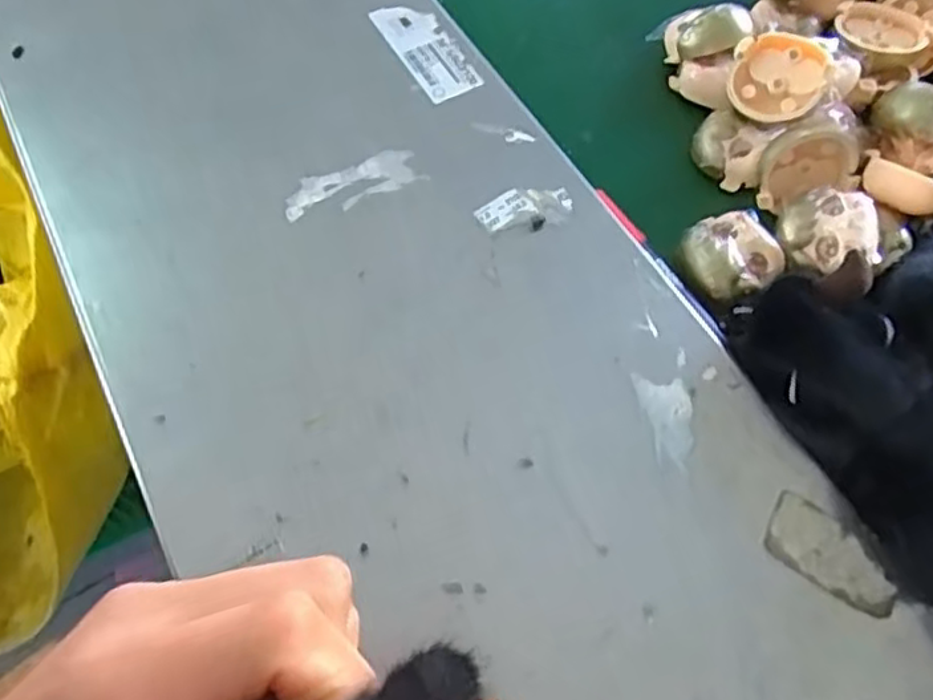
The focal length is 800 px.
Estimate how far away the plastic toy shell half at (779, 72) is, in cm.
41.6
